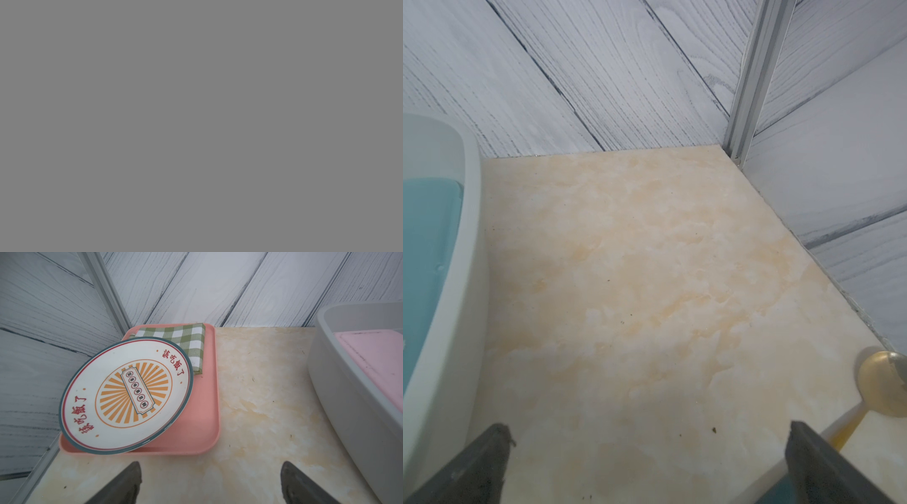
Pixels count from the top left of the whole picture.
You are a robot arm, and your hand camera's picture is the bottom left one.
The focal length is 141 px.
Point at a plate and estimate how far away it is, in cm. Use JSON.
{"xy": [126, 393], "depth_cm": 23.0}
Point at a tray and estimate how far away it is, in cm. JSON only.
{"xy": [196, 426], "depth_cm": 20.4}
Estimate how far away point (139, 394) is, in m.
0.229
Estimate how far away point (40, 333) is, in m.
0.233
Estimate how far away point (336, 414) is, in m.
0.179
